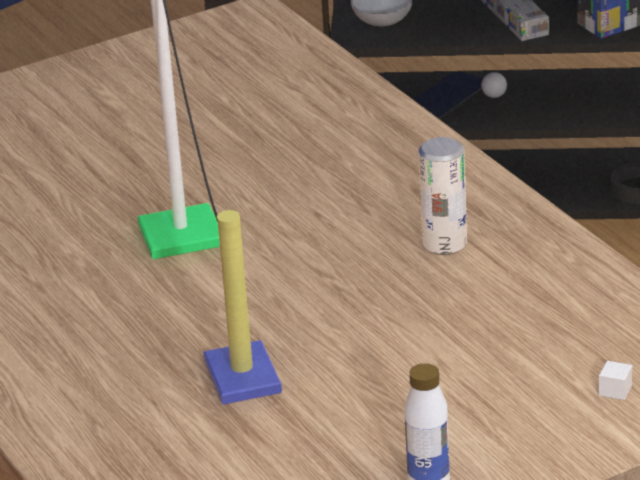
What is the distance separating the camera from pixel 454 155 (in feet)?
9.528

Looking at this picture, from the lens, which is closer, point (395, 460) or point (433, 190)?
point (395, 460)

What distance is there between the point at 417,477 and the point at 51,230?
0.697 metres

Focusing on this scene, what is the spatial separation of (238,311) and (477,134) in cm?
153.9

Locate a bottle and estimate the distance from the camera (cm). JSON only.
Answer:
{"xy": [426, 426], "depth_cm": 254.1}

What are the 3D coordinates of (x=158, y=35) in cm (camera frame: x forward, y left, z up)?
(289.1, 18.5, 23.4)

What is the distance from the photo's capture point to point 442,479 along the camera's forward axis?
258.3cm

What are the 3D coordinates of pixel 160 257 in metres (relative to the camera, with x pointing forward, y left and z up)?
(2.999, 0.189, -0.021)

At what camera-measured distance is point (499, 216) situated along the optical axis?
303.8 centimetres

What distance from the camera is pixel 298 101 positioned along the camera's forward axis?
3311mm

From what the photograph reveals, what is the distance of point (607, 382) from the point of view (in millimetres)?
2700

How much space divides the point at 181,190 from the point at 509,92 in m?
1.401

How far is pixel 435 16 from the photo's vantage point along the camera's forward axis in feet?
13.813

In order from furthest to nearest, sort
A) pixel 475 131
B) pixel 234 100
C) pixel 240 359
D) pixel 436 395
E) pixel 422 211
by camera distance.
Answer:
pixel 475 131 > pixel 234 100 > pixel 422 211 > pixel 240 359 > pixel 436 395

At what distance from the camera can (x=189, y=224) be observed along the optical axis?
3035 mm

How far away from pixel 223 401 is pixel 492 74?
164.9 centimetres

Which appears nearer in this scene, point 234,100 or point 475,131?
point 234,100

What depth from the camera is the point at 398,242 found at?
118.17 inches
